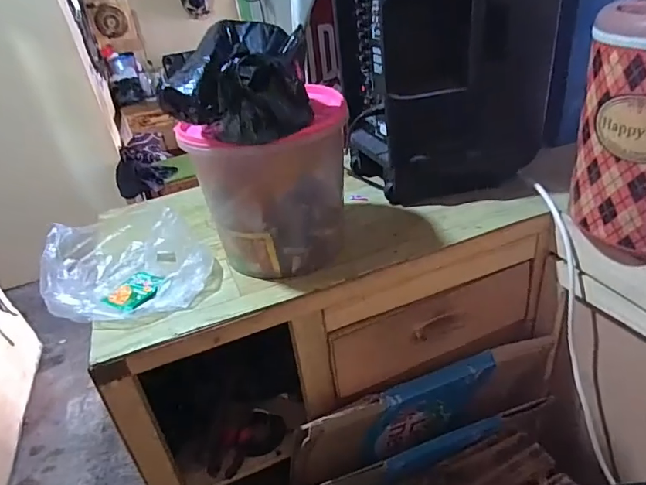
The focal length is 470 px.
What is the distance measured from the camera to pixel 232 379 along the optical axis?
90.7 centimetres

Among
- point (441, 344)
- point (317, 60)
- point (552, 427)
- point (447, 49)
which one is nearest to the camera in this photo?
point (441, 344)

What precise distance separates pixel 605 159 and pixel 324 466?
678mm

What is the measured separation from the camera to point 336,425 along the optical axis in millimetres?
741

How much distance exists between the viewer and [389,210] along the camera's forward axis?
892 millimetres

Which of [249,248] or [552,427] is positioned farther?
[552,427]

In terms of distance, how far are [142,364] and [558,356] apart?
762mm

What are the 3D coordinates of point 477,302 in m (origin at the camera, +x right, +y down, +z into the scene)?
(0.278, 0.108, 0.842)

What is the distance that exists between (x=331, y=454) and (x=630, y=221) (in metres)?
0.607

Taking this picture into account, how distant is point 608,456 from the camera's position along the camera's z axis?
87.4 centimetres

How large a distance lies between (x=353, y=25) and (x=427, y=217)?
1.308 feet

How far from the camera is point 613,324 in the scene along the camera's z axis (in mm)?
797

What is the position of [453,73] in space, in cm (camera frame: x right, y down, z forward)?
(29.0, -37.5, 104.1)

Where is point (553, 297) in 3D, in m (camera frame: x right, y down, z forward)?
(0.447, 0.106, 0.910)

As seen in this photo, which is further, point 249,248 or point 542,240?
point 542,240

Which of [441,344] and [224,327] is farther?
[441,344]

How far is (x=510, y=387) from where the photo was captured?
0.938 metres

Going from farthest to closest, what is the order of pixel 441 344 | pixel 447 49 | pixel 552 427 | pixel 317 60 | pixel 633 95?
pixel 317 60 > pixel 447 49 > pixel 552 427 > pixel 441 344 > pixel 633 95

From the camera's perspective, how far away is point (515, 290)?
89.5cm

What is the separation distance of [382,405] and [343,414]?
0.071 meters

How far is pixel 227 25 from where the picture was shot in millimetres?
665

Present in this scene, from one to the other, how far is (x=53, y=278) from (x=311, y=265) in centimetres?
40.4

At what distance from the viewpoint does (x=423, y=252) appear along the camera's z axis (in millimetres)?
767
